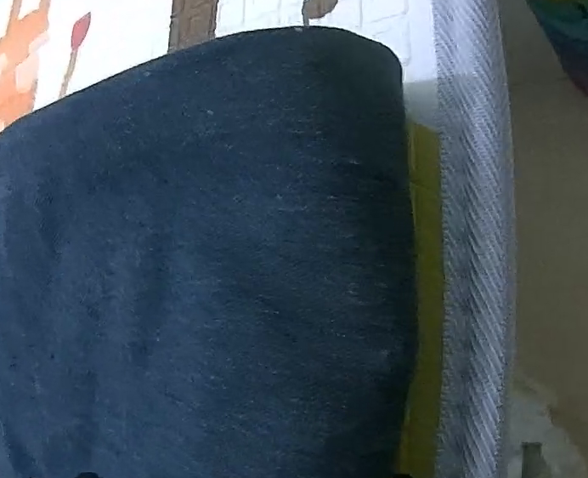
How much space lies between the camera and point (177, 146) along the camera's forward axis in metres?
0.15

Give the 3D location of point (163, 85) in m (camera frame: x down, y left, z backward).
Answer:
(-0.038, 0.031, -0.151)

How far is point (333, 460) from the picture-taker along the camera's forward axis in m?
0.12

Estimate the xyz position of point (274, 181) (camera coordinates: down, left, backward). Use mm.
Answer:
(-12, 4, -132)

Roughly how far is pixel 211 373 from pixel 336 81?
6.7cm

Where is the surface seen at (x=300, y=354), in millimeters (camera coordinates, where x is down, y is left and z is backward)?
(23, -1, -124)

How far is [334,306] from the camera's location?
0.12m

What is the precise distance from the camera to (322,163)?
12.7cm

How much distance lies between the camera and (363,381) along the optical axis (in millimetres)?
119

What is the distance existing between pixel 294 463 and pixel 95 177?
9.4cm

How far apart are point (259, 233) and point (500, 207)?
5.8cm

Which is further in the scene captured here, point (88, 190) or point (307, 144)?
point (88, 190)

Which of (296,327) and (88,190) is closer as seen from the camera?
(296,327)

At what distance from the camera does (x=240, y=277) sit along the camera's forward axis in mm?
134

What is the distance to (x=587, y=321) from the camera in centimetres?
73.9

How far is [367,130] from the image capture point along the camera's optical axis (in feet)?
0.43

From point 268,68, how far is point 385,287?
0.05 m

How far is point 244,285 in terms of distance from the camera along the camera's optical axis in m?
0.13

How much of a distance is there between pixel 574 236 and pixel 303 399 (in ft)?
2.45

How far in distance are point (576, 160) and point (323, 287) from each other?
0.77 m
